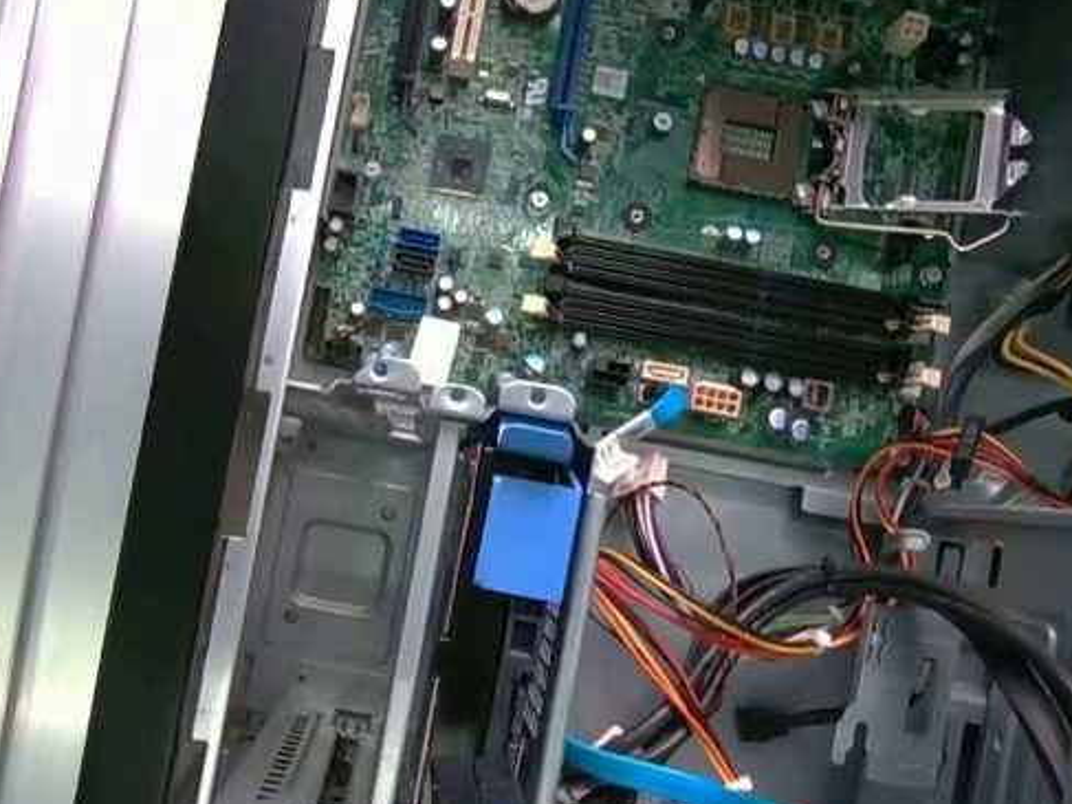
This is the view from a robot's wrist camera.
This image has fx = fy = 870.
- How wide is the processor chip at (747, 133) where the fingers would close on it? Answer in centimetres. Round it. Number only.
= 4
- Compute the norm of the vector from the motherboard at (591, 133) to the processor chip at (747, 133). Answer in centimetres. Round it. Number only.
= 6
